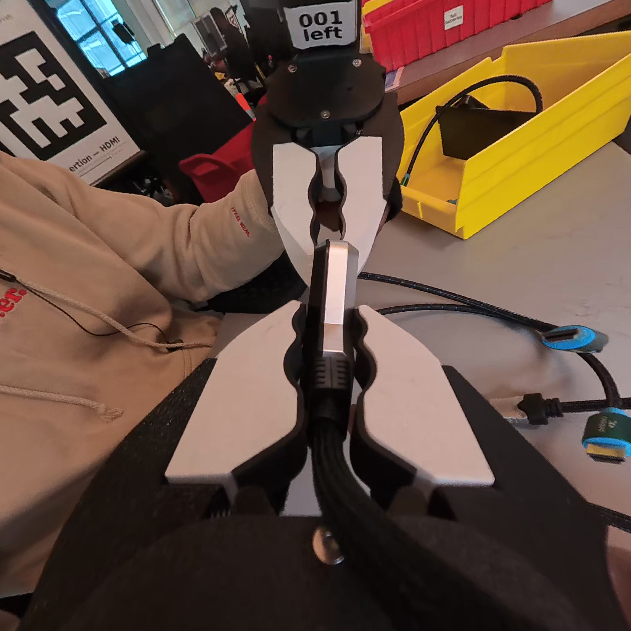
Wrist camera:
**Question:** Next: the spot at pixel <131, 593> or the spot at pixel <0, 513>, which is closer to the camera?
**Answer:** the spot at pixel <131, 593>

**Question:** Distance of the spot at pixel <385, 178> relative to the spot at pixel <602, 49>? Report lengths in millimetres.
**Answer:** approx. 440 mm

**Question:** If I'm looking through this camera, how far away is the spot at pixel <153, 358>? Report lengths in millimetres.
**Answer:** approx. 406 mm

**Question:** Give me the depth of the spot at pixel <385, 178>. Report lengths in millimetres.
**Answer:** approx. 178 mm

